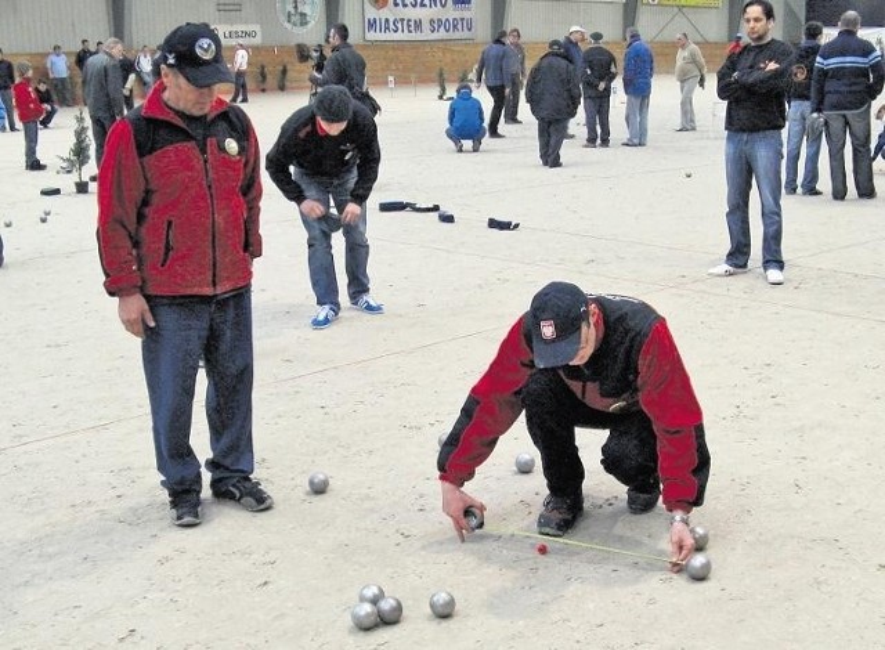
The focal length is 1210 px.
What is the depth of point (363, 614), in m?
3.98
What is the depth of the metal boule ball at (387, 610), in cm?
403.1
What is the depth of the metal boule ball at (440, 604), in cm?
404.7
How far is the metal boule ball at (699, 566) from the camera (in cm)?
423.6
